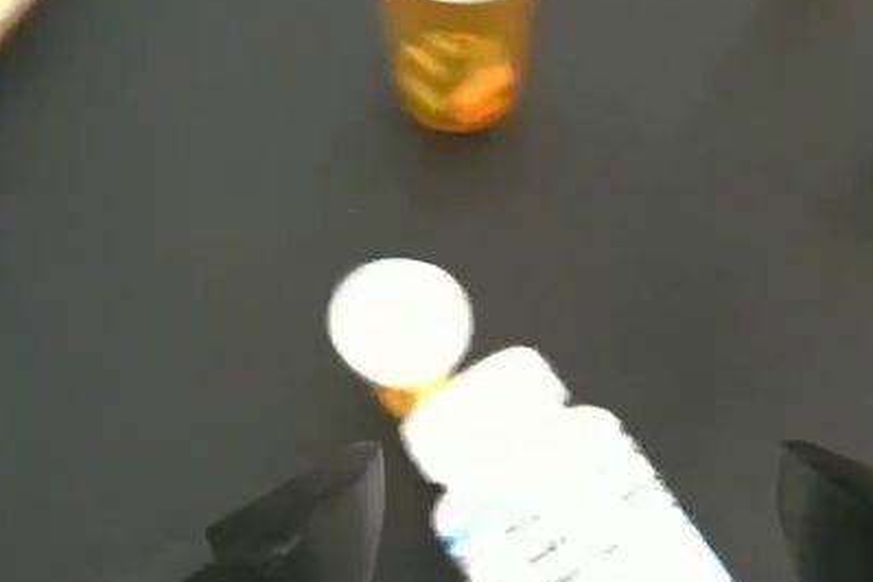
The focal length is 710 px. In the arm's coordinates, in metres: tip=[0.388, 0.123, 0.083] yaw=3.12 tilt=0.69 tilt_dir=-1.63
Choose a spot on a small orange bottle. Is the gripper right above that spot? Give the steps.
Small orange bottle: pixel (399, 329)
Going straight down, the gripper lands at: (549, 500)
Error right in the image ≈ -0.032 m
Error up in the image ≈ 0.032 m
Image right, in the arm's axes = (cos(yaw), sin(yaw)) = (cos(3.12), sin(3.12)) = (-1.000, 0.022)
Image up, in the arm's axes = (-sin(yaw), cos(yaw)) = (-0.022, -1.000)
Move = error right * image right + error up * image up = -0.032 * (-1.000, 0.022) + 0.032 * (-0.022, -1.000) = (0.031, -0.033) m
Goal = tip + move = (0.388, 0.123) + (0.031, -0.033) = (0.419, 0.090) m
Length of the move = sqrt(0.031^2 + (-0.033)^2) = 0.045 m
Lined up (within 0.02 m)? 0.045 >= 0.02, so no
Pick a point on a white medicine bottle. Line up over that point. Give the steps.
White medicine bottle: pixel (572, 541)
Going straight down, the gripper lands at: (549, 500)
Error right in the image ≈ 0.005 m
Error up in the image ≈ -0.009 m
Image right, in the arm's axes = (cos(yaw), sin(yaw)) = (cos(3.12), sin(3.12)) = (-1.000, 0.022)
Image up, in the arm's axes = (-sin(yaw), cos(yaw)) = (-0.022, -1.000)
Move = error right * image right + error up * image up = 0.005 * (-1.000, 0.022) + (-0.009) * (-0.022, -1.000) = (-0.005, 0.009) m
Goal = tip + move = (0.388, 0.123) + (-0.005, 0.009) = (0.383, 0.132) m
Length of the move = sqrt((-0.005)^2 + 0.009^2) = 0.010 m
Lined up before moving (within 0.02 m)? 0.010 < 0.02, so yes
